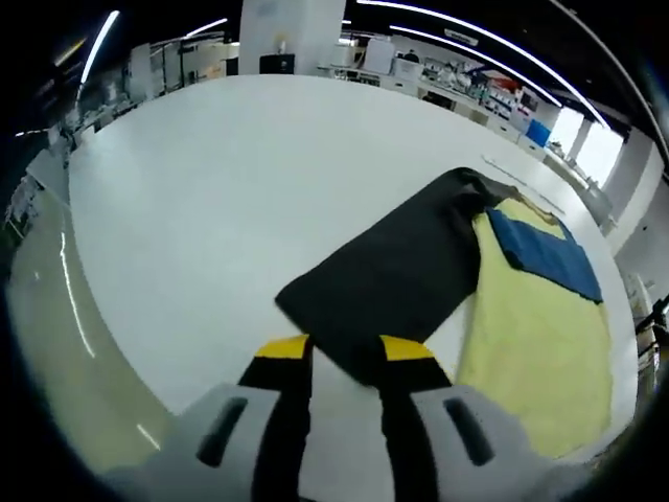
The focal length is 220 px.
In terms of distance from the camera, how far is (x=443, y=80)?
401.6cm

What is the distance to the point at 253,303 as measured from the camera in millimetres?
132

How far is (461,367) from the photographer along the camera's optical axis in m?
0.118

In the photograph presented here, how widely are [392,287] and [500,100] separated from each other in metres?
6.352

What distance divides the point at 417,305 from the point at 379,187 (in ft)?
0.468

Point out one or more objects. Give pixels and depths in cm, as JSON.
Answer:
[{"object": "big white table", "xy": [209, 178], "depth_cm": 21.6}, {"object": "dark sleeve", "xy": [387, 288], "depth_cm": 15.4}]

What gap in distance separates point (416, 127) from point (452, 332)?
19.09 inches

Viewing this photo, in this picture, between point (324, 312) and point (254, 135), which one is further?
point (254, 135)

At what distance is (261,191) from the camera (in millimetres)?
208

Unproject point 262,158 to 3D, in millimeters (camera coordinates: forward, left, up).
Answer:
(254, 102, 112)

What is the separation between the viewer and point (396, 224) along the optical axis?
20.1 centimetres

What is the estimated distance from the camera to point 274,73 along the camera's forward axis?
183.5cm

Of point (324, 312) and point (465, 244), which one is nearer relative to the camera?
point (324, 312)

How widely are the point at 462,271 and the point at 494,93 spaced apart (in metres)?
6.333

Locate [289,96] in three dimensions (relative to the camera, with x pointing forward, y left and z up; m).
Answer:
(0.519, 0.155, 0.431)

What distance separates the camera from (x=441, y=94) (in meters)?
1.748

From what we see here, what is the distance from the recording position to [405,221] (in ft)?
0.677

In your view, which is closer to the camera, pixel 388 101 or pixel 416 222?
pixel 416 222
